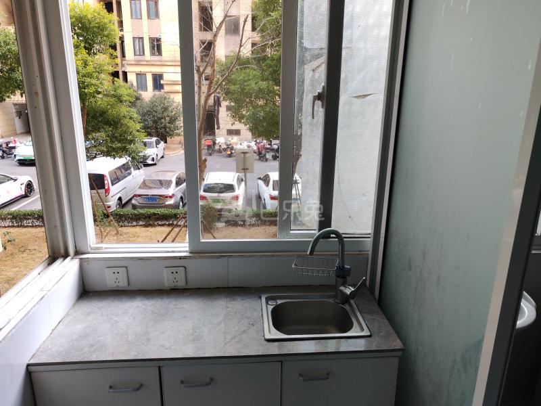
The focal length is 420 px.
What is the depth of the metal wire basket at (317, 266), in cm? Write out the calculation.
Opposite edges: (292, 264), (336, 267)
Actual span ≈ 18.3 cm
Span in the image = √((336 - 292)² + (267 - 264)²) = 44 px
Distance = focal length · actual span / span in the image = 420 · 18.3 / 44 = 174.7 cm
